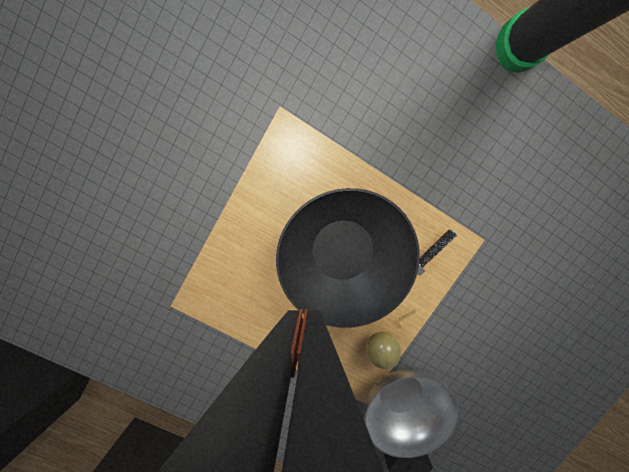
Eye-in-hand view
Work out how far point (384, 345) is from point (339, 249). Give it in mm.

197 mm.

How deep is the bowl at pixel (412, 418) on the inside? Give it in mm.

57 mm.

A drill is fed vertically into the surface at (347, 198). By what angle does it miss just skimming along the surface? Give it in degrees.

35°.

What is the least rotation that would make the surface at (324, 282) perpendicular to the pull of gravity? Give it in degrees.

43°.

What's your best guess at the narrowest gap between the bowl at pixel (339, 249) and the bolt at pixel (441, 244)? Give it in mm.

32 mm.

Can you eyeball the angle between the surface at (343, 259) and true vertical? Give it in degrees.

90°.

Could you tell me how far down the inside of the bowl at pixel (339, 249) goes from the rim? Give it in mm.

71 mm.

